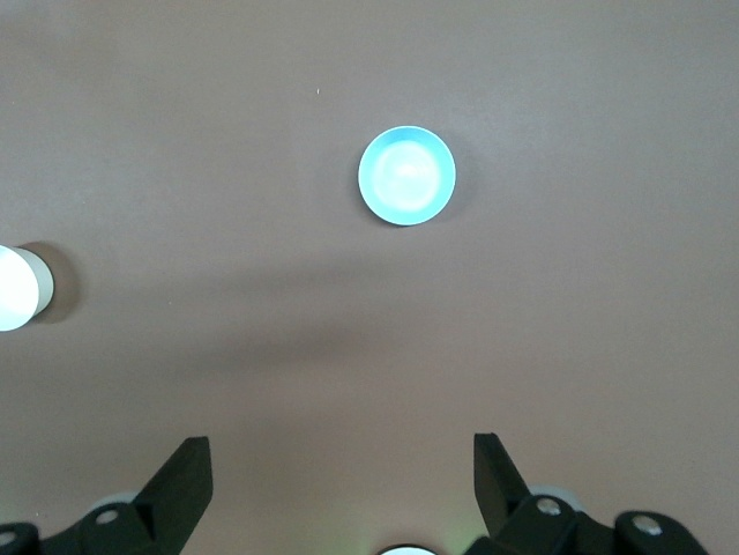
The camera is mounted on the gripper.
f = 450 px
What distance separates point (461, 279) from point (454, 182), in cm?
13.4
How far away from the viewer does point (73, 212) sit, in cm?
62.2
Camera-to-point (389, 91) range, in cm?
57.4
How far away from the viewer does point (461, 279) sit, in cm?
61.5
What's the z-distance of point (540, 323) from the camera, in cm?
62.1
